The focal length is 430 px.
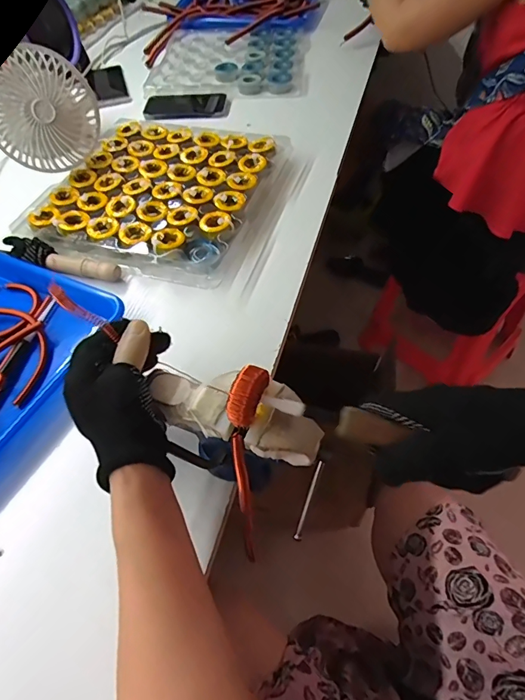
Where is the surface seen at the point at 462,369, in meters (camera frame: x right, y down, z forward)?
(0.588, 0.059, 1.272)

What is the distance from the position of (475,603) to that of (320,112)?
0.745m

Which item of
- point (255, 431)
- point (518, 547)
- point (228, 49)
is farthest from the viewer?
point (518, 547)

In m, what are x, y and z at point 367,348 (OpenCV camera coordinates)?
(0.324, -0.005, 1.333)

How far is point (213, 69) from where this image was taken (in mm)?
852

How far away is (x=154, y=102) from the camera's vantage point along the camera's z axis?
811mm

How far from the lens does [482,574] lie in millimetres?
489

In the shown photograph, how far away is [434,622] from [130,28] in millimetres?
1286

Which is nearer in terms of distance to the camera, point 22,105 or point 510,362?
point 22,105

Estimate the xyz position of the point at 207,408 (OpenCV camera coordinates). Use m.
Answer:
(-0.041, 0.044, 0.322)

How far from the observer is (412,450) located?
0.948 ft

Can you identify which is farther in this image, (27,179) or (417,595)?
(27,179)

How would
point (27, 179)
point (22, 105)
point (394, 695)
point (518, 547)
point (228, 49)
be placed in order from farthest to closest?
point (518, 547) → point (228, 49) → point (27, 179) → point (22, 105) → point (394, 695)

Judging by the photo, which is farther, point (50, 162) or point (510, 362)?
point (510, 362)

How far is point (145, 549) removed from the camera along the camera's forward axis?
27.7 cm

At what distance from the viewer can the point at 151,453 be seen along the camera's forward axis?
1.010 ft

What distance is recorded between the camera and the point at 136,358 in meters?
0.345

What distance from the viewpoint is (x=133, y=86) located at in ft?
2.797

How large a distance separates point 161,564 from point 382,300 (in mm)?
1207

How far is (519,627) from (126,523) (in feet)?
1.416

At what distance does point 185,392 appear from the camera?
348mm

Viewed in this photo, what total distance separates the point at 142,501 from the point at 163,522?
2.1 centimetres

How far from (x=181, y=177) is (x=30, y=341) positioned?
0.301 meters
